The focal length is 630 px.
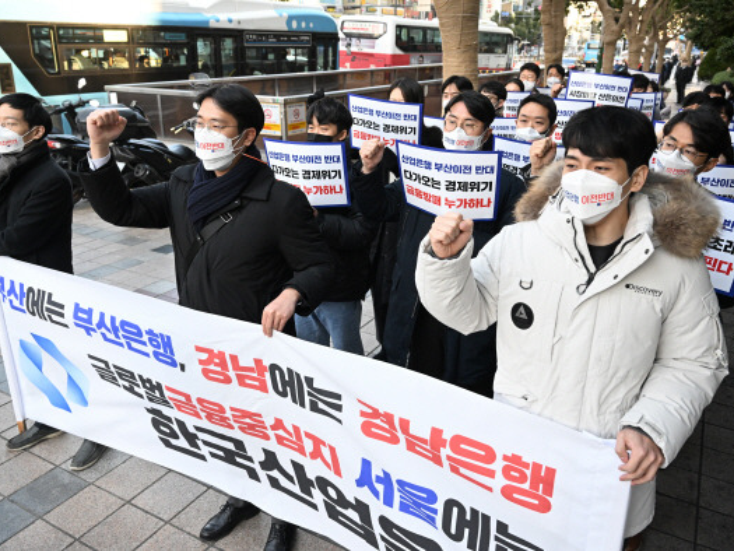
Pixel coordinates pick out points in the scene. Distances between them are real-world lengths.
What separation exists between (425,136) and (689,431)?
155 inches

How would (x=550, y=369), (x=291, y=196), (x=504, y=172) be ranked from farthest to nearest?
1. (x=504, y=172)
2. (x=291, y=196)
3. (x=550, y=369)

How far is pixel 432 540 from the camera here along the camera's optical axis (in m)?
2.12

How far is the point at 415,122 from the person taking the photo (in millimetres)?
5178

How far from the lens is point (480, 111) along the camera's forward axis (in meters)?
3.60

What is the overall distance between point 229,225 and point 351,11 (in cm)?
7472

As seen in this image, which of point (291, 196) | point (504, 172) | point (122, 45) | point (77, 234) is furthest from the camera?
point (122, 45)

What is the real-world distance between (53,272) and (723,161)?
14.6 feet

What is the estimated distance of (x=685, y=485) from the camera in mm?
3430

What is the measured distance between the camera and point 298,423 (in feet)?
7.87

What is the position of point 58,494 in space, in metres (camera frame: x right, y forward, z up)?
(-1.56, 3.18, -1.10)

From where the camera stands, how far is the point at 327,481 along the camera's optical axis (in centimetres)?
241

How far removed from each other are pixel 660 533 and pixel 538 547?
5.07 ft

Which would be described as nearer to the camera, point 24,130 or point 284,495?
point 284,495

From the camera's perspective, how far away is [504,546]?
196cm

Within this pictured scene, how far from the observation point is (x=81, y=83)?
8.48 metres

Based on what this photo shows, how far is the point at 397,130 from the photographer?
5249mm

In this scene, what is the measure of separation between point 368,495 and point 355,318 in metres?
1.52

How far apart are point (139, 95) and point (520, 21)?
3068 inches

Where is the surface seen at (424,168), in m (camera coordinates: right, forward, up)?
(0.29, 3.18, 0.54)

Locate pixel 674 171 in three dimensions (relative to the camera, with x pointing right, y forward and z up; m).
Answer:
(1.83, 3.75, 0.62)

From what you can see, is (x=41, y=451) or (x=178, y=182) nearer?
(x=178, y=182)

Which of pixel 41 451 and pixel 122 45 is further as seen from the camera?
pixel 122 45
